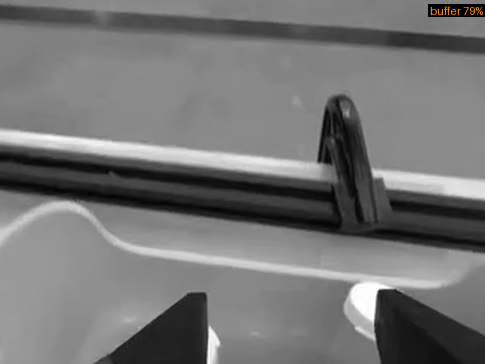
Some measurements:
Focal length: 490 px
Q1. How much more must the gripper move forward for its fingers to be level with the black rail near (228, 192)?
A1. 149 mm

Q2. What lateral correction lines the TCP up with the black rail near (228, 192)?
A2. 26 mm to the left

